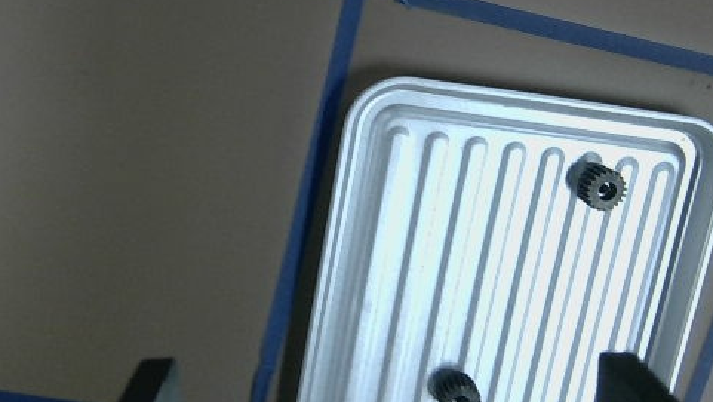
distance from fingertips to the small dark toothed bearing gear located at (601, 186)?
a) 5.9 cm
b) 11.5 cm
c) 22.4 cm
c
